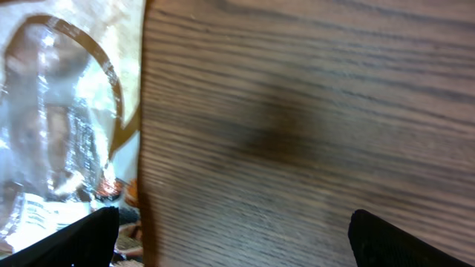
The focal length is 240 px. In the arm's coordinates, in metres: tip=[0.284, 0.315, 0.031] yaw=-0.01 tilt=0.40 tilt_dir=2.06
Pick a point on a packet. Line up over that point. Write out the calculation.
Packet: at (71, 39)
Where the gripper would land: (249, 190)
Offset right in the image ≈ -0.092 m
Offset up in the image ≈ 0.080 m
Image right, in the arm's axes = (cos(yaw), sin(yaw)) = (cos(-0.01), sin(-0.01)) = (1.000, -0.010)
Image up, in the arm's axes = (-sin(yaw), cos(yaw)) = (0.010, 1.000)
Move = offset right · image right + offset up · image up = -0.092 · (1.000, -0.010) + 0.080 · (0.010, 1.000) = (-0.091, 0.081) m
Target = tip + move = (0.284, 0.315) + (-0.091, 0.081) = (0.193, 0.396) m
Length of the move = √((-0.091)² + 0.081²) = 0.122 m
Lined up to begin with (within 0.02 m)? 0.122 ≥ 0.02, so no
